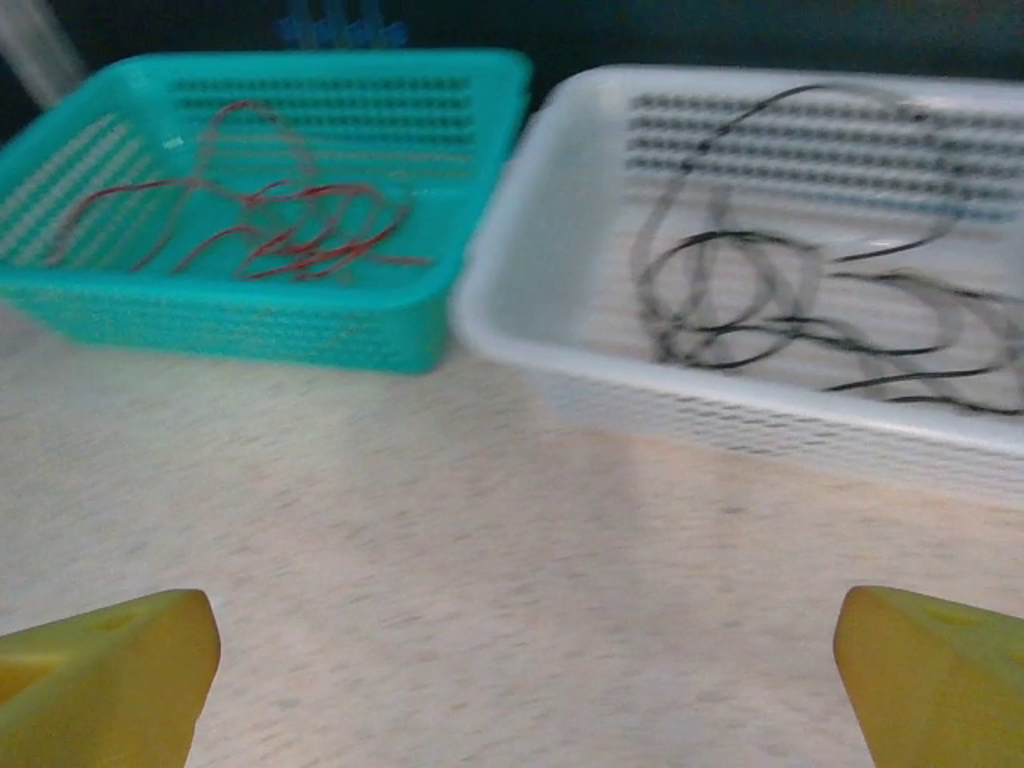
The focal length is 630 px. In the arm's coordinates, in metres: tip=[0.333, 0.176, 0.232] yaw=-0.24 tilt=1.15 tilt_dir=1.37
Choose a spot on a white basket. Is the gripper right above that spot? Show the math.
White basket: pixel (528, 306)
Spot straight below the gripper: below the picture
Offset right in the picture: about -0.008 m
Offset up in the picture: about 0.227 m
Picture right, in the arm's axes = (cos(yaw), sin(yaw)) = (cos(-0.24), sin(-0.24)) = (0.971, -0.238)
Picture up, in the arm's axes = (-sin(yaw), cos(yaw)) = (0.238, 0.971)
Move = offset right * picture right + offset up * picture up = -0.008 * (0.971, -0.238) + 0.227 * (0.238, 0.971) = (0.046, 0.222) m
Target = tip + move = (0.333, 0.176) + (0.046, 0.222) = (0.379, 0.398) m
Distance to move = sqrt(0.046^2 + 0.222^2) = 0.227 m
Lined up (within 0.02 m)? 0.227 >= 0.02, so no
